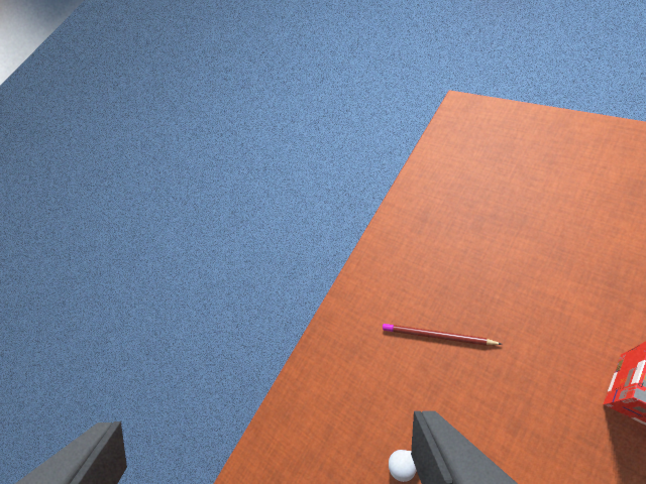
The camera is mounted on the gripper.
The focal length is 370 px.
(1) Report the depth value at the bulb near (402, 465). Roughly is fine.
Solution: 1 foot
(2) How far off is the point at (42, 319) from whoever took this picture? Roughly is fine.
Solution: 6 feet
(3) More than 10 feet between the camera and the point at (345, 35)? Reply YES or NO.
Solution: NO
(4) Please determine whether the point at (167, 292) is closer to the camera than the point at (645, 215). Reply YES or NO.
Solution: NO
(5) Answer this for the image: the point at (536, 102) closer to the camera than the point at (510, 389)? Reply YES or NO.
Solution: NO
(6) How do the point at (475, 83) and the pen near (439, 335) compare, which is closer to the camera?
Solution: the pen near (439, 335)
